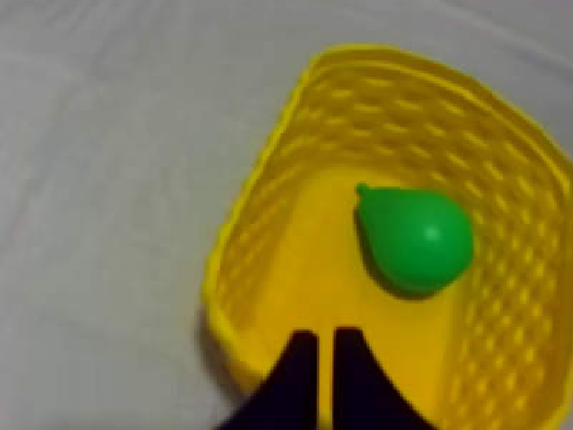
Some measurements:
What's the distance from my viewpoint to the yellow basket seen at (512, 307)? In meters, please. 0.298m, roughly.
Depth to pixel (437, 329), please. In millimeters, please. It's about 330mm away.
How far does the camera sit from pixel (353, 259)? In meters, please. Pixel (353, 259) sits about 0.339m away.
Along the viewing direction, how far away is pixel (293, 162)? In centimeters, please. 32.1cm, roughly.
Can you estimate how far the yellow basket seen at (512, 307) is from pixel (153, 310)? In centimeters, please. Roughly 20.2cm.
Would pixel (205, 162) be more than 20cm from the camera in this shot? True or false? true
